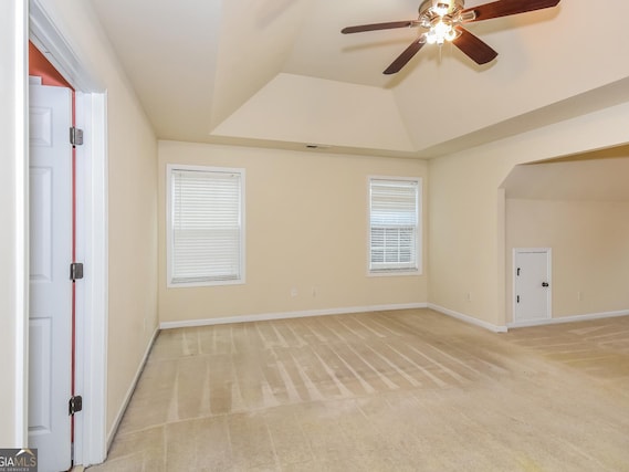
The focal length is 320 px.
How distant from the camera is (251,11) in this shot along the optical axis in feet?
7.09

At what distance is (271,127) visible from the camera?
4.34m

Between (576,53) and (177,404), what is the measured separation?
4251 millimetres

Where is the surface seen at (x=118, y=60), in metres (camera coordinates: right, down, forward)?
(-1.41, -1.26, 2.34)

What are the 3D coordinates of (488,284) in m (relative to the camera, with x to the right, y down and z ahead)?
(2.46, 0.69, 4.49)

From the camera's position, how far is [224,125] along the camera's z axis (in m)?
4.17

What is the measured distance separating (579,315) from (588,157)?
7.90ft

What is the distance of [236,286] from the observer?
4825mm

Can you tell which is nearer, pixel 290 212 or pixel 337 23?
pixel 337 23

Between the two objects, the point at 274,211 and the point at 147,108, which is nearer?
the point at 147,108

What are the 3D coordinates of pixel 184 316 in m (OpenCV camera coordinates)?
(-1.86, 1.15, 4.61)

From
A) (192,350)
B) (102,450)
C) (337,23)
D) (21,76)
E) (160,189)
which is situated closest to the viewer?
(21,76)

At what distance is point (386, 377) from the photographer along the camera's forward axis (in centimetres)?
301

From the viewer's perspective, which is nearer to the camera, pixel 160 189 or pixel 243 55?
pixel 243 55

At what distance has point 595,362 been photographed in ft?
10.9

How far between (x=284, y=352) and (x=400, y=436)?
177 centimetres

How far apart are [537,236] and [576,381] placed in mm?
2358

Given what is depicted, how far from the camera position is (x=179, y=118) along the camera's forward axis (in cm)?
364

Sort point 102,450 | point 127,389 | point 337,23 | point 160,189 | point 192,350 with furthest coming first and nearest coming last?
point 160,189 → point 192,350 → point 337,23 → point 127,389 → point 102,450

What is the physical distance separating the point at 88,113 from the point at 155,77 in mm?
928

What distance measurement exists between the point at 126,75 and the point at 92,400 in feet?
7.67

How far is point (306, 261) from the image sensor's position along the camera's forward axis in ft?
16.9

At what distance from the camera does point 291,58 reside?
3.67 metres
